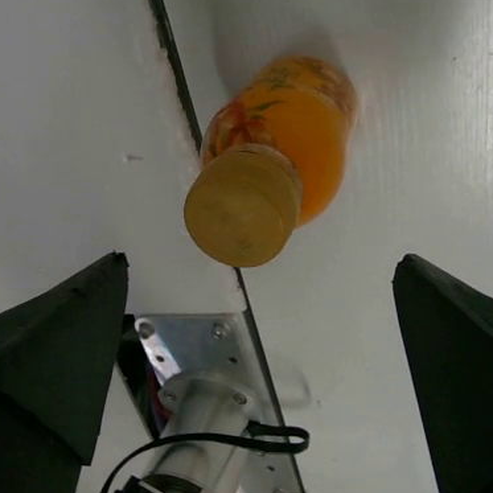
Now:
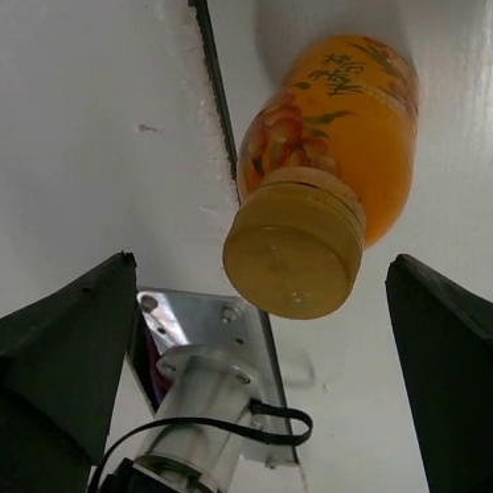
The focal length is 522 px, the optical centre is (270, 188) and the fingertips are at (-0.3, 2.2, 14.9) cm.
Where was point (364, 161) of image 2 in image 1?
[296, 137]
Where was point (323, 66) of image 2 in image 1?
[266, 76]
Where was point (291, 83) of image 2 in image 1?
[241, 92]
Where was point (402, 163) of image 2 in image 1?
[334, 147]
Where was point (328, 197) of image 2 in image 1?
[265, 160]
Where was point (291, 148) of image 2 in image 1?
[236, 131]
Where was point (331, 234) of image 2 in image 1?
[267, 186]
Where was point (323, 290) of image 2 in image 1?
[265, 234]
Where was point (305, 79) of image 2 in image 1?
[251, 85]
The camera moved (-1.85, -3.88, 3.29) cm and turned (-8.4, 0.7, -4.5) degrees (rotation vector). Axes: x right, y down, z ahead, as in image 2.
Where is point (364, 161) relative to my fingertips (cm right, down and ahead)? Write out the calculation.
Match in image 1: (296, 137)
Lens distortion: small
Without the rotation = (296, 137) rotated by (8.4, -0.7, 4.5) degrees = (297, 60)
Shift in y = 60 − 161 = -101 px
Pixels from centre = 60 − 188 = -128 px
Depth = (focal length × move down − pixels from centre × move ahead) ÷ shift = (522 × (-3.88) − (-128) × 3.29) ÷ (-101) = (-2025.36 − (-421.12)) ÷ (-101) = -1604.24 ÷ (-101) = 15.9 cm
Right of the camera = (x − centre x) × depth ÷ focal length = (364 − 270) × 15.9 ÷ 522 = 2.9 cm
Down from the camera = (y − centre y) × depth ÷ focal length = (161 − 188) × 15.9 ÷ 522 = -0.8 cm
From the fingertips = (right, down, depth) − fingertips = (2.9, -0.8, 15.9) − (-0.3, 2.2, 14.9) = (3.2, -3.0, 1.0) cm
Is that point where the fingertips would close? no
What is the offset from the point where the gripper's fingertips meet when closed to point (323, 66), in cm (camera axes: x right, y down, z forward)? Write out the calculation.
Match in image 1: (266, 76)
Lens distortion: small
Without the rotation = (266, 76) rotated by (8.4, -0.7, 4.5) degrees = (272, -7)
Shift in y = -7 − 66 = -73 px
Pixels from centre = -7 − 188 = -195 px
Depth = (focal length × move down − pixels from centre × move ahead) ÷ shift = (522 × (-3.88) − (-195) × 3.29) ÷ (-73) = (-2025.36 − (-641.55)) ÷ (-73) = -1383.81 ÷ (-73) = 19.0 cm
Right of the camera = (x − centre x) × depth ÷ focal length = (323 − 270) × 19.0 ÷ 522 = 1.9 cm
Down from the camera = (y − centre y) × depth ÷ focal length = (66 − 188) × 19.0 ÷ 522 = -4.4 cm
From the fingertips = (right, down, depth) − fingertips = (1.9, -4.4, 19.0) − (-0.3, 2.2, 14.9) = (2.2, -6.6, 4.1) cm
Is that point where the fingertips would close? no
